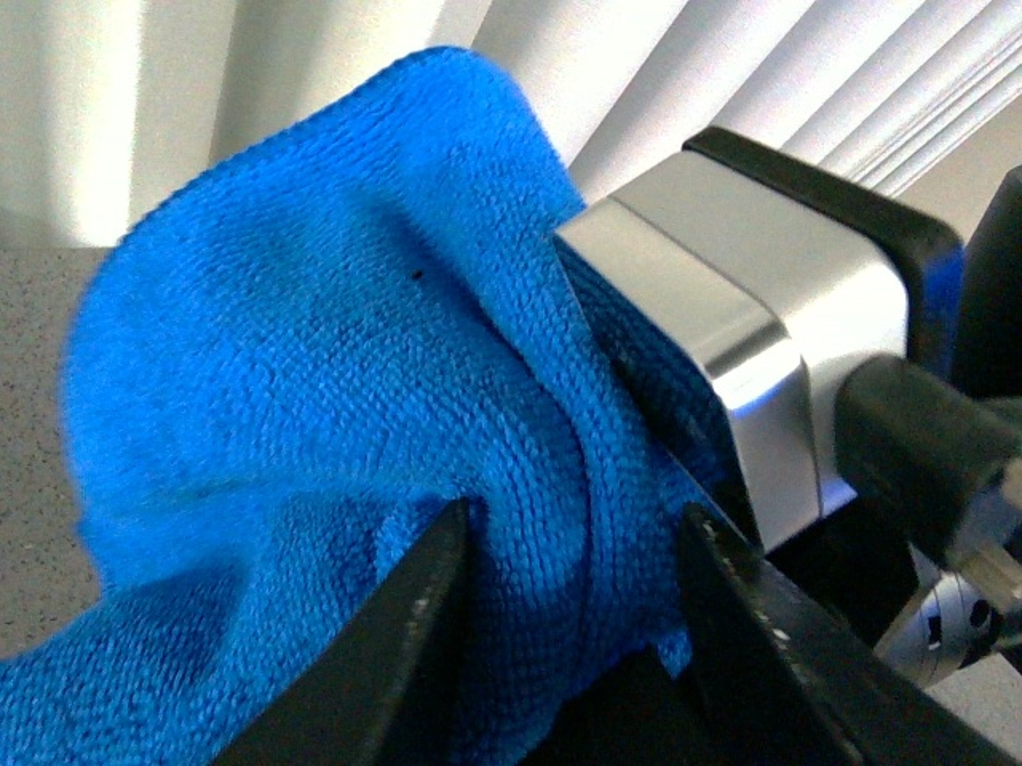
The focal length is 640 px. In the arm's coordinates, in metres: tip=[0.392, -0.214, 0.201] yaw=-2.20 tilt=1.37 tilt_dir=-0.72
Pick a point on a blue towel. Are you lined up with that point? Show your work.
Blue towel: at (339, 342)
Where the gripper would land if lowered vertically: (566, 526)
Error right in the picture ~ -0.042 m
Error up in the picture ~ 0.025 m
Picture right, in the arm's axes = (cos(yaw), sin(yaw)) = (cos(-2.20), sin(-2.20)) = (-0.589, -0.808)
Picture up, in the arm's axes = (-sin(yaw), cos(yaw)) = (0.808, -0.589)
Move = error right * picture right + error up * picture up = -0.042 * (-0.589, -0.808) + 0.025 * (0.808, -0.589) = (0.045, 0.019) m
New position = tip + move = (0.392, -0.214) + (0.045, 0.019) = (0.437, -0.195) m
Length of the move = sqrt(0.045**2 + 0.019**2) = 0.049 m
Lined up (within 0.02 m)? 0.049 >= 0.02, so no
